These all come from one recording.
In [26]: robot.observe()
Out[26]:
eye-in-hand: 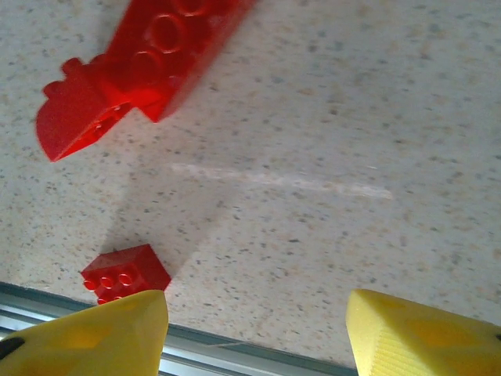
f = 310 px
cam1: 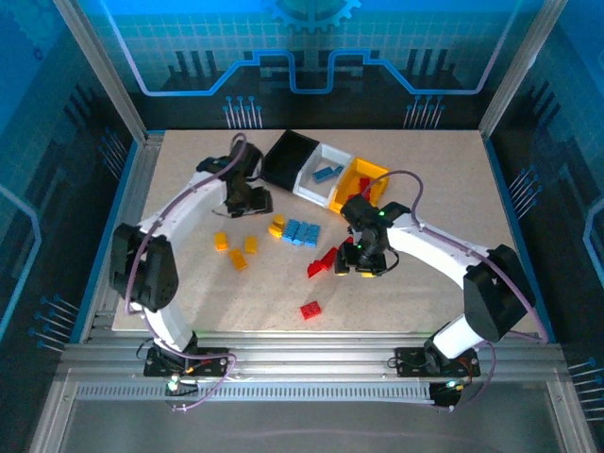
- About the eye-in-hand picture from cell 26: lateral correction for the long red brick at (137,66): 4.7 cm to the left
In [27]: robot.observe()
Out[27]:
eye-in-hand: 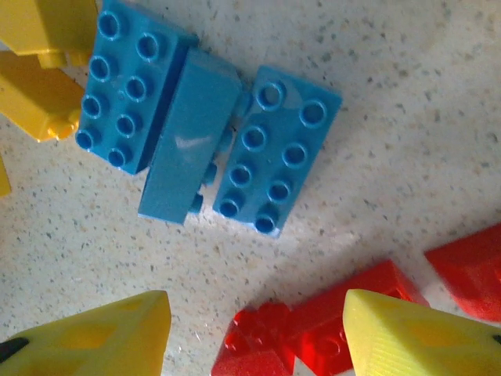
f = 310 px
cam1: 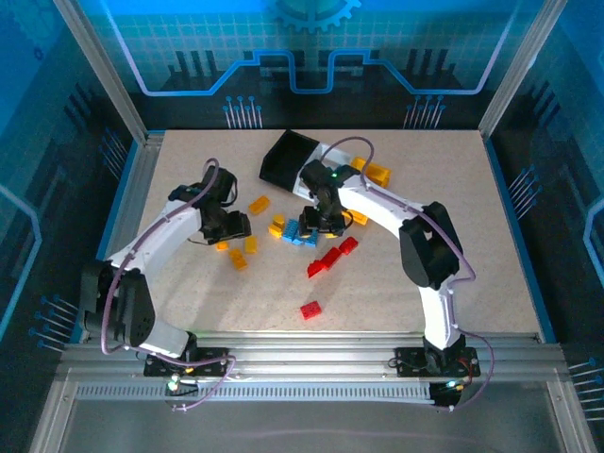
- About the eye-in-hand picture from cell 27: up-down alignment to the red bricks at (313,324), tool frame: 4.9 cm down
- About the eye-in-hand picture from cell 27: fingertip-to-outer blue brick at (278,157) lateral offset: 0.8 cm to the right
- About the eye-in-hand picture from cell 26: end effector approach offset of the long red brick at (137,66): 6.1 cm
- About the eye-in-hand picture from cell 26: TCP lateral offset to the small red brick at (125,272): 7.9 cm to the left
